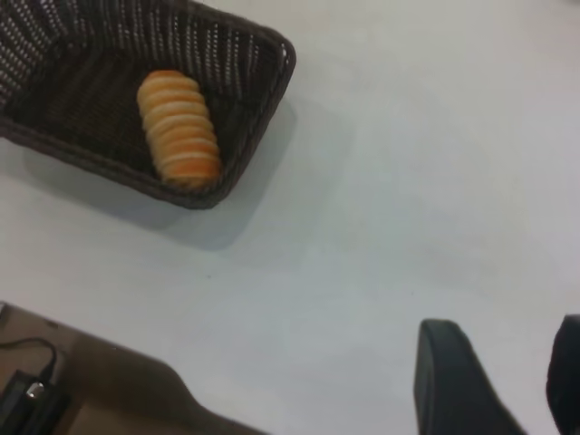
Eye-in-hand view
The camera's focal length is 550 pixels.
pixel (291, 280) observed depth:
0.51m
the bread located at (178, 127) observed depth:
0.50m
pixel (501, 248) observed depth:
0.54m
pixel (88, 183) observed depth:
0.55m
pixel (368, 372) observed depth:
0.48m
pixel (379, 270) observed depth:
0.52m
